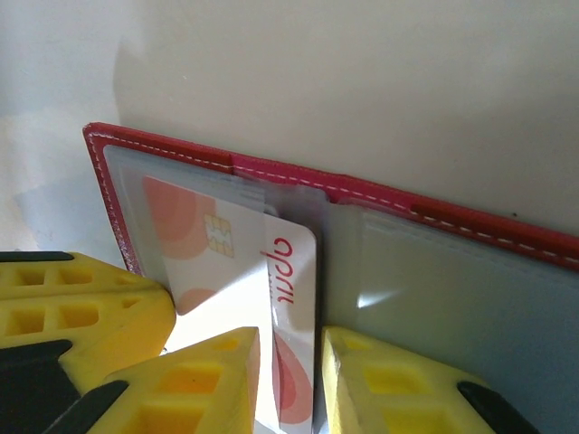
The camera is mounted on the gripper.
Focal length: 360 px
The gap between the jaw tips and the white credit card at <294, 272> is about 2.2cm.
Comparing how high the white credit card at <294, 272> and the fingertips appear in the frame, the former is higher.
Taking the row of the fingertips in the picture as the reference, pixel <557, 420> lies below it.
